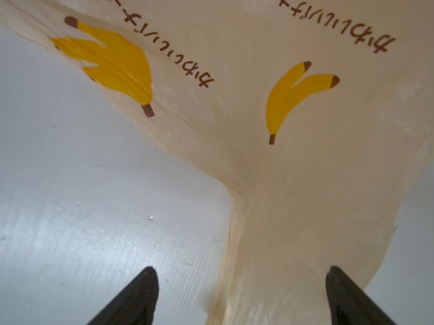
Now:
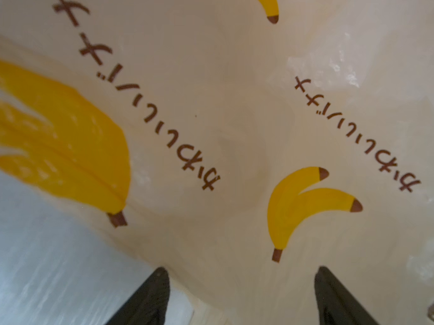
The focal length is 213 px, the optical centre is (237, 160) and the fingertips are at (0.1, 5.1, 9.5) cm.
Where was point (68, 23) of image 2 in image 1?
[115, 5]
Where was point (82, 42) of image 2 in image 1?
[124, 14]
